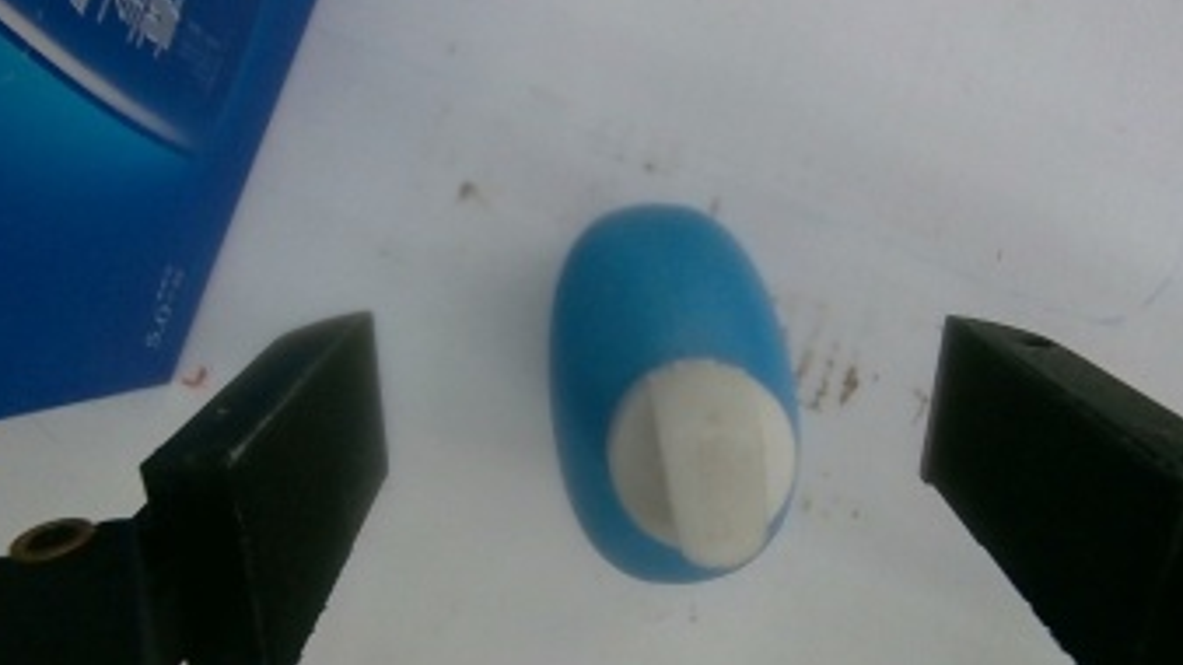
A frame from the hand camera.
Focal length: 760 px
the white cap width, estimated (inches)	1.3
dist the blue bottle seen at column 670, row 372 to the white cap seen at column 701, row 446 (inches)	0.7
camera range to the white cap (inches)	5.0
